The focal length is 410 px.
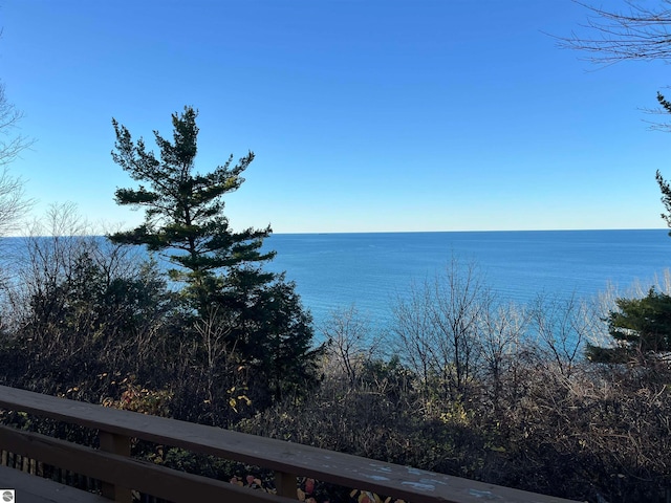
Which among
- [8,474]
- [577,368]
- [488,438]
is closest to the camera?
[8,474]

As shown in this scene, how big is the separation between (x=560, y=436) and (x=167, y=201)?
15016 mm

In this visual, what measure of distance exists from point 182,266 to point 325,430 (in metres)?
12.5

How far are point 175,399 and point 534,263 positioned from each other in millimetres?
71095

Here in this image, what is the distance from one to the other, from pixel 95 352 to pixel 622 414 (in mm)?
8845

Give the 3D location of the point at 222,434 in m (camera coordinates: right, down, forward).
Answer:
(-0.39, 0.63, 1.40)

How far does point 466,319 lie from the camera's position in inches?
714

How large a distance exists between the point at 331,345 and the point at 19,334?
1195 cm

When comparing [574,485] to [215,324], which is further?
[215,324]

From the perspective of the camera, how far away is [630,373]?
7.34m

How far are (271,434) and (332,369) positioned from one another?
15279 millimetres

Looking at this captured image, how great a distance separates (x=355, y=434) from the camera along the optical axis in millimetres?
4875

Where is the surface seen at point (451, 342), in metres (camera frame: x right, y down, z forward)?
(4.93, 3.86, 17.33)

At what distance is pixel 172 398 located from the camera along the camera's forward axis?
6.36 metres

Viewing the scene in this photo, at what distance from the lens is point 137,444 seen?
3834 millimetres

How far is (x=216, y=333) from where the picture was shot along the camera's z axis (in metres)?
12.7

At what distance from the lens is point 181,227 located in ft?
48.7

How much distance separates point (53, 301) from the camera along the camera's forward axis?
36.3 feet

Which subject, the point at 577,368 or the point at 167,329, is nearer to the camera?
the point at 577,368

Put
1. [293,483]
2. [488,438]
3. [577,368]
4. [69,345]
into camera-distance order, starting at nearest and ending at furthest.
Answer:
[293,483], [488,438], [69,345], [577,368]

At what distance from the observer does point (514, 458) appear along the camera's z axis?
198 inches

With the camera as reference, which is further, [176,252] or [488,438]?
[176,252]

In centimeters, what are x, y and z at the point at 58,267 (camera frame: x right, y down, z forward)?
(-983, 58, 1443)
